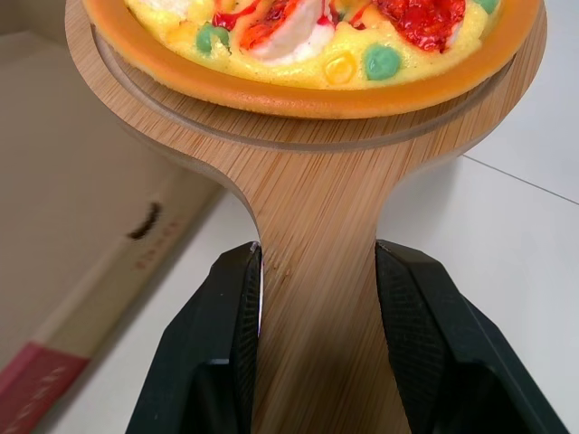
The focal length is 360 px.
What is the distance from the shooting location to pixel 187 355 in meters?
0.060

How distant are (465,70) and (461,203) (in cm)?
14.0

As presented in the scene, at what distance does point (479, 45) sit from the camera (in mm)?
112

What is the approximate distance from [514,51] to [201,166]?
0.349 ft

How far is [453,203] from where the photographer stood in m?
0.227

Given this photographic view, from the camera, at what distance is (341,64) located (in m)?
0.100

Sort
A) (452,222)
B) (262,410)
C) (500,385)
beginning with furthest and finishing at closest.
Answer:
(452,222) > (262,410) > (500,385)

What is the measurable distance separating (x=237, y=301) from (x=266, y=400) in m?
0.030

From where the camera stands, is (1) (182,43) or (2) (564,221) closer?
(1) (182,43)

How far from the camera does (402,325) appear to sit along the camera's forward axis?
7.6 centimetres

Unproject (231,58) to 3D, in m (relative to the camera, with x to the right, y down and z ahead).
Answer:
(-0.017, -0.046, 0.102)

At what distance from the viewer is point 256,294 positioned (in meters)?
0.086

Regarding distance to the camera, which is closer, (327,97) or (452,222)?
(327,97)

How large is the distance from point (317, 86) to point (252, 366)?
2.94 inches

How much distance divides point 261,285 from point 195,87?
5.7cm

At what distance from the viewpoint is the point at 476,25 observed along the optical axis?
11.3 cm

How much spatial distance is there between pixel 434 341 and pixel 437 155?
0.220 ft

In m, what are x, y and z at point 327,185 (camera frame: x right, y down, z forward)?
(0.011, -0.010, 0.106)

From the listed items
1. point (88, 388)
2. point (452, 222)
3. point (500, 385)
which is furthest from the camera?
point (452, 222)

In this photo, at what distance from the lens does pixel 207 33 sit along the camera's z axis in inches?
4.12

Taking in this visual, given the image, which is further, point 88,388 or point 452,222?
point 452,222

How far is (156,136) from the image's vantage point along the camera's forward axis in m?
0.112

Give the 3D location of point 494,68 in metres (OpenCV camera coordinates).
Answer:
(0.062, -0.046, 0.107)
